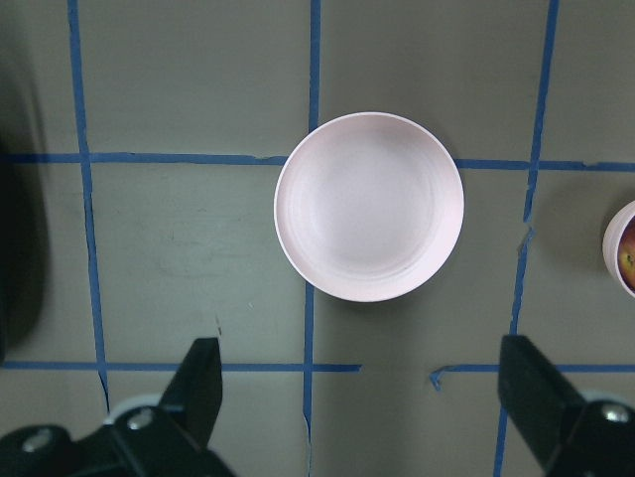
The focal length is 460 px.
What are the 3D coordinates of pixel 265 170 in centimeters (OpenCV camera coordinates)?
(-6.4, -7.1, 49.7)

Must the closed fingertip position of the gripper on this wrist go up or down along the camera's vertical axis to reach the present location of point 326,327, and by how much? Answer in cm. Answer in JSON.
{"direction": "down", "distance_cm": 6.6}

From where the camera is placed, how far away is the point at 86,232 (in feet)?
1.658

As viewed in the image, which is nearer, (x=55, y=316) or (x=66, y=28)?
(x=66, y=28)

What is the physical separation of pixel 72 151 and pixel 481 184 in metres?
0.438

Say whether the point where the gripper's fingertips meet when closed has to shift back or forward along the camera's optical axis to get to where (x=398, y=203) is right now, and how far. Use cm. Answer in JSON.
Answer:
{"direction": "forward", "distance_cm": 34.5}

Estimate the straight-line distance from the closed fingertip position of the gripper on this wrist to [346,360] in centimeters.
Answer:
40.2

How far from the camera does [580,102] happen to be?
492mm

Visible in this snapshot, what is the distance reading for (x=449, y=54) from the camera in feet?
1.568

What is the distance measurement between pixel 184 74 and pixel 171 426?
0.444 m

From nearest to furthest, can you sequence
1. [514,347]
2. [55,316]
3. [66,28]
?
[514,347]
[66,28]
[55,316]

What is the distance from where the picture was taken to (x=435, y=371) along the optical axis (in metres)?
0.553

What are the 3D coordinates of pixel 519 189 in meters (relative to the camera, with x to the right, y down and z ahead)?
(0.213, -0.052, 0.509)

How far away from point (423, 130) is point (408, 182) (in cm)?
5.9

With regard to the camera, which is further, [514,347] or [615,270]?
[615,270]

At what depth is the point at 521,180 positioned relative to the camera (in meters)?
0.507

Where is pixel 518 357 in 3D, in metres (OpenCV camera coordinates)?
(0.054, 0.034, 0.130)

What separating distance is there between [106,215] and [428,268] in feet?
1.159

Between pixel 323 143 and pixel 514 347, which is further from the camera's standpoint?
pixel 323 143

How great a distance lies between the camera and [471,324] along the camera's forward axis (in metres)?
0.541

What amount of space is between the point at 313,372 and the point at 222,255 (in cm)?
17.4

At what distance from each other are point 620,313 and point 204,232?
1.609ft

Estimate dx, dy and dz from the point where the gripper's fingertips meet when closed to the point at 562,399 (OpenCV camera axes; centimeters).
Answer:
(4.4, -0.1, -5.1)

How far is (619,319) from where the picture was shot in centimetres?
54.6

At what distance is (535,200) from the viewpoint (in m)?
0.512

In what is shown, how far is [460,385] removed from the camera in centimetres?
55.8

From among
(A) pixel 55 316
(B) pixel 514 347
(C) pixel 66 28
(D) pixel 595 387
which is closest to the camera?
(B) pixel 514 347
